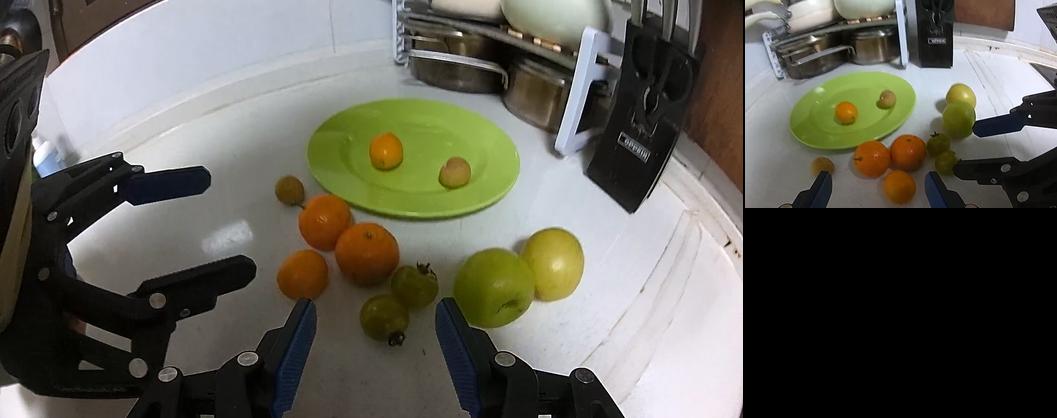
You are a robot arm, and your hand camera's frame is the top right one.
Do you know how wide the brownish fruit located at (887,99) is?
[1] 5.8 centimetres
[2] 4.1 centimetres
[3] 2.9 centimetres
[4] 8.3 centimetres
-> 3
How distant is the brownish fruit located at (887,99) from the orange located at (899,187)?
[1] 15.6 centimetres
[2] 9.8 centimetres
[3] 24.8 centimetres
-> 1
